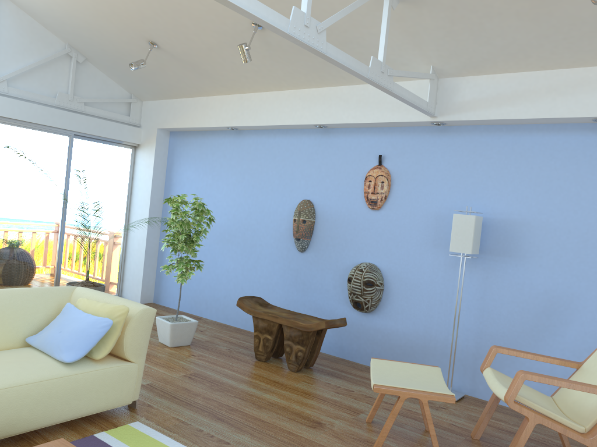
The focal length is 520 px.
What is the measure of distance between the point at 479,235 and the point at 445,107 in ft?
3.52

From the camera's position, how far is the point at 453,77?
418 centimetres

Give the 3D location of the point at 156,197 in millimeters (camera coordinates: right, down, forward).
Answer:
(-1785, -334, 6501)

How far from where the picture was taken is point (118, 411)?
3170mm

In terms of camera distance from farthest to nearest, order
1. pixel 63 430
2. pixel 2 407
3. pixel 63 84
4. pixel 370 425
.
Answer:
1. pixel 63 84
2. pixel 370 425
3. pixel 63 430
4. pixel 2 407

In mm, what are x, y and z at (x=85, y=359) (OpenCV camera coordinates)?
(-1232, 790, 2989)

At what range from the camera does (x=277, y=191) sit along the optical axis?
548 centimetres

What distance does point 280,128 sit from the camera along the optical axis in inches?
216

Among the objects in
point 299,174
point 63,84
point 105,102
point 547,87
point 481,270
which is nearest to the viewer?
point 547,87

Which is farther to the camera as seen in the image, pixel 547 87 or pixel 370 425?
pixel 547 87

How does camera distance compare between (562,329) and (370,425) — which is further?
(562,329)

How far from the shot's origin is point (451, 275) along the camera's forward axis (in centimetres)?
432

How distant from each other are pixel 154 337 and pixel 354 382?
1982 mm

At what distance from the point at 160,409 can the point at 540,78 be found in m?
3.51

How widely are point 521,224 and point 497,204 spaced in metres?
0.24

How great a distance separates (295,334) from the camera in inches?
171

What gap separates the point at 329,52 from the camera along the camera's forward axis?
2983 mm

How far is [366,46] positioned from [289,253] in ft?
7.19

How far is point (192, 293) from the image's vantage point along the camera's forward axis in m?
6.19

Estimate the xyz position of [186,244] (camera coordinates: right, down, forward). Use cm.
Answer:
(-102, 19, 471)

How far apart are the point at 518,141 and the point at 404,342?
1.93 meters

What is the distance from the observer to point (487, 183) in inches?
164

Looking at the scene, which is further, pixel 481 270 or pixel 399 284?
pixel 399 284
